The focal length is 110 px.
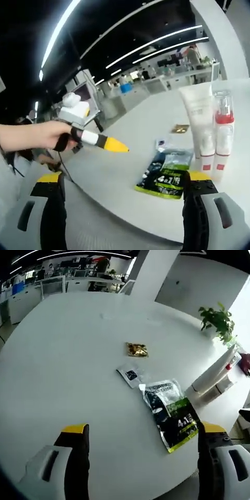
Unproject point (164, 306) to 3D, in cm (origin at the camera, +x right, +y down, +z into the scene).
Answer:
(39.2, -74.0, 95.0)

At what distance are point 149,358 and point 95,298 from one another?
0.626 m

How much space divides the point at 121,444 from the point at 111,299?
0.801 m

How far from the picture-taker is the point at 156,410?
0.214 m

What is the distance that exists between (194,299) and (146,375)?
9.648 feet

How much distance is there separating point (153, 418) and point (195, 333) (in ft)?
2.410

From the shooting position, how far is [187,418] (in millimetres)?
212

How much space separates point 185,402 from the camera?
0.238m

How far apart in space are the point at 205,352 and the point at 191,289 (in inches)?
108.36

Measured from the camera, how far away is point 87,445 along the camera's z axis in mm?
78

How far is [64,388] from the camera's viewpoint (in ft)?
0.674

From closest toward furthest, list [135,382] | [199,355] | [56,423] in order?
[56,423] → [135,382] → [199,355]

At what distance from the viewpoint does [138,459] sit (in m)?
0.150

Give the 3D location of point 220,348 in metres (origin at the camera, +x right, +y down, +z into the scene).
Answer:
(0.825, -0.244, 0.676)

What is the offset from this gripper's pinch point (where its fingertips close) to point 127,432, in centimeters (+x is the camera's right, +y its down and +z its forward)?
(-1.7, 5.2, 5.8)

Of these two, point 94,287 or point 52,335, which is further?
point 94,287

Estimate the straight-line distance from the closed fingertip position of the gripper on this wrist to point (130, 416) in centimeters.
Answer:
8.3

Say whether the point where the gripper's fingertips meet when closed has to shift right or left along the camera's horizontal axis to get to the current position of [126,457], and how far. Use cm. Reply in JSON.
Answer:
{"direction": "left", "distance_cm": 2.2}

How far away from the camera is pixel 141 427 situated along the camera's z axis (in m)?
0.190

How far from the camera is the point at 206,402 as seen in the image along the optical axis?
21.6 cm

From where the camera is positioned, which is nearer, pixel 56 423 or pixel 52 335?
pixel 56 423

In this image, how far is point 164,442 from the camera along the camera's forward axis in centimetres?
17.3

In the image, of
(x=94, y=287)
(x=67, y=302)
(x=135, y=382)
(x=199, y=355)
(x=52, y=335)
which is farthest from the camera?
(x=94, y=287)

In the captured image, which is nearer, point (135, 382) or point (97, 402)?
point (97, 402)

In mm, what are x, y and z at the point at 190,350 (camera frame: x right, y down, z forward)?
(292, -112, 428)

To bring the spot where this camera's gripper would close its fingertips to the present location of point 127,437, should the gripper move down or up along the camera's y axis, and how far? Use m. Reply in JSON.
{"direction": "down", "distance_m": 0.060}

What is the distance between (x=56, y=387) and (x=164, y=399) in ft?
0.789
